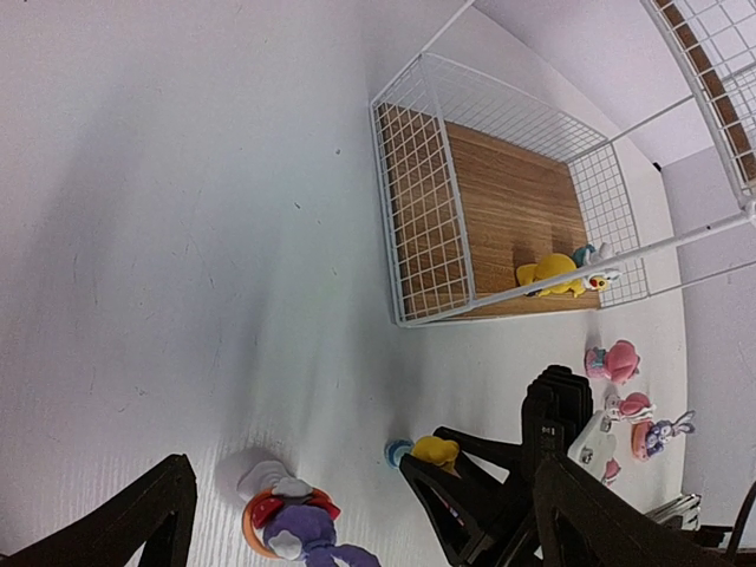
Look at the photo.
Operator: Would a camera move just long enough to touch the purple bunny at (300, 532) be too short to touch the pink-and-white round-headed figurine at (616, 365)?
Robot: yes
Operator: If a marble started at the pink-and-white round-headed figurine and rolled straight toward the right edge of the photo, would it cross the photo's centre line?
Robot: no
Operator: Advising a photographer using on-camera flash on two matching objects: which risks being overexposed, the pink-and-white round-headed figurine or the purple bunny?
Robot: the purple bunny
Operator: If the camera swivels sideways, in which direction, left or right, is the pink-and-white round-headed figurine lost before it is ever centred?
Robot: left
